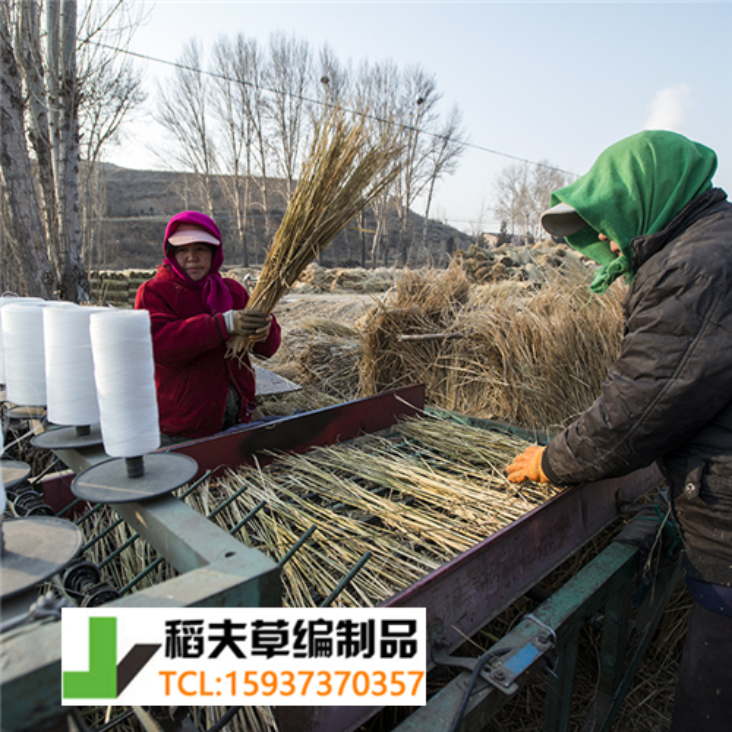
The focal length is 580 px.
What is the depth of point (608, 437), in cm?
138.4
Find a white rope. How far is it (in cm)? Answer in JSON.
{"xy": [69, 366], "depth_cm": 112.9}
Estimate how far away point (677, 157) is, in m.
1.358
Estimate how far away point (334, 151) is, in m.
1.816
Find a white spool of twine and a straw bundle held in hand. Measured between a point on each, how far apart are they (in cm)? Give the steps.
White spool of twine: pixel (125, 381), depth ≈ 103.8 cm
Straw bundle held in hand: pixel (324, 204), depth ≈ 185.4 cm
Gap across the image ≈ 61.8 cm
Depth gap = 185.4 - 103.8 = 81.6 cm
Total distance = sqrt(gap across the image^2 + depth gap^2) = sqrt(61.8^2 + 81.6^2) = 102.4 cm
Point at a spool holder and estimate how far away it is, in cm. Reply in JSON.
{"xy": [133, 477], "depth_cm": 106.2}
